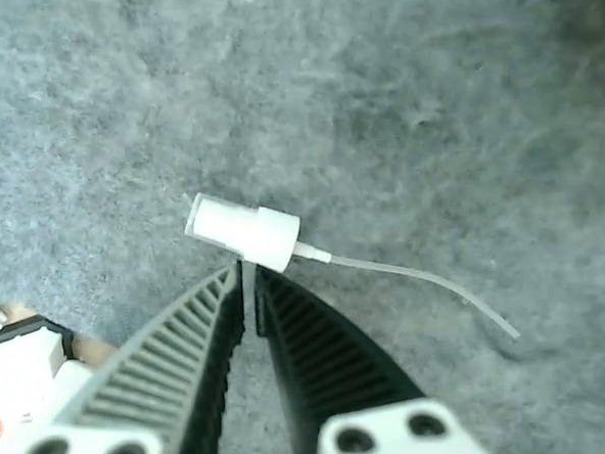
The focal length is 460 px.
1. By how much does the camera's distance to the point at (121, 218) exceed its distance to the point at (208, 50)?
4.0 cm
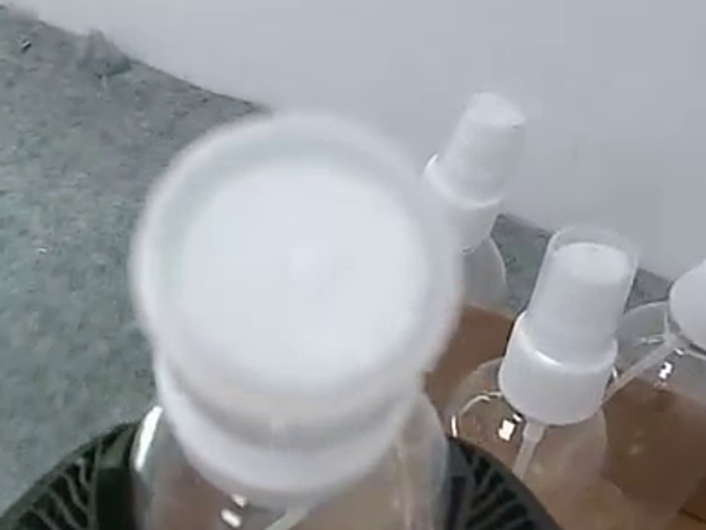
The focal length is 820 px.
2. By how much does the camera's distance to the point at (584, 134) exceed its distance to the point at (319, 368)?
29.6 cm
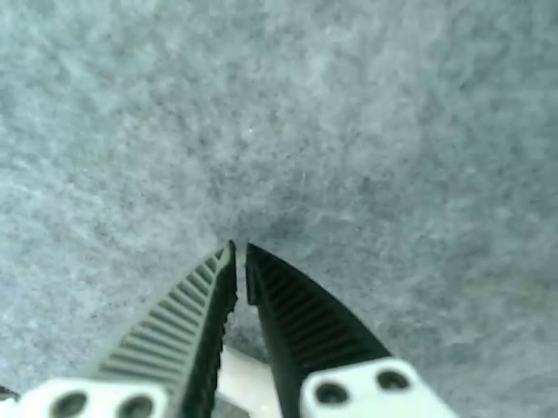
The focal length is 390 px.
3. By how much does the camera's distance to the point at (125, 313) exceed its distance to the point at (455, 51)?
6.2 cm
